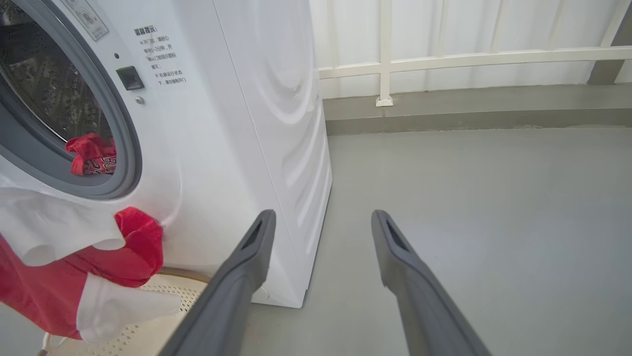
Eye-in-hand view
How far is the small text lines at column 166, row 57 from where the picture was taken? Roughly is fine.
approx. 203 mm

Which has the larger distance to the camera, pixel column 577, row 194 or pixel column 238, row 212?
pixel column 577, row 194

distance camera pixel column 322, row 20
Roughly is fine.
approx. 993 mm

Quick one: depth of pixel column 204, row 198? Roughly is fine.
approx. 313 mm

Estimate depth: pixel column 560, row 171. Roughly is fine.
approx. 708 mm

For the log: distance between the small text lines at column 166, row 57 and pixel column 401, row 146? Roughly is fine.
approx. 896 mm

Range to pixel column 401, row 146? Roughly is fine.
approx. 961 mm

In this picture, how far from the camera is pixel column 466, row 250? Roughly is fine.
approx. 564 mm

